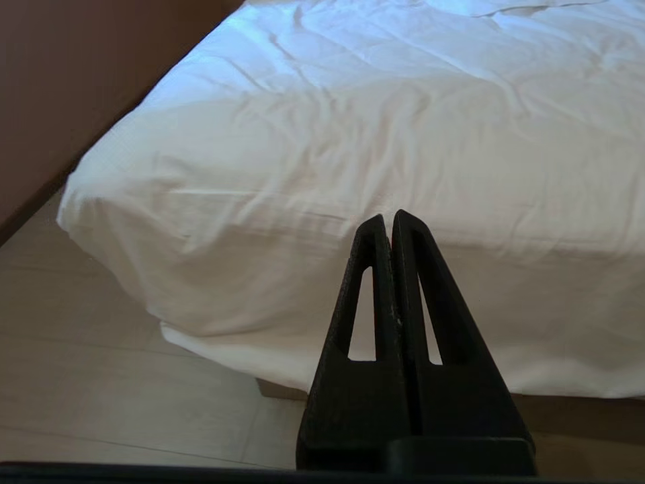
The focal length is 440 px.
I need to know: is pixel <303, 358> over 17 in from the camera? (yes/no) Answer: Yes
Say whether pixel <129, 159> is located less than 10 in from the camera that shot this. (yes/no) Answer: No
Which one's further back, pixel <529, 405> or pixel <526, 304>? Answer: Pixel <529, 405>
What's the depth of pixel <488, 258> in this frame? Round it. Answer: 17 in
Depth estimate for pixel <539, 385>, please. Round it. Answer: 20 in
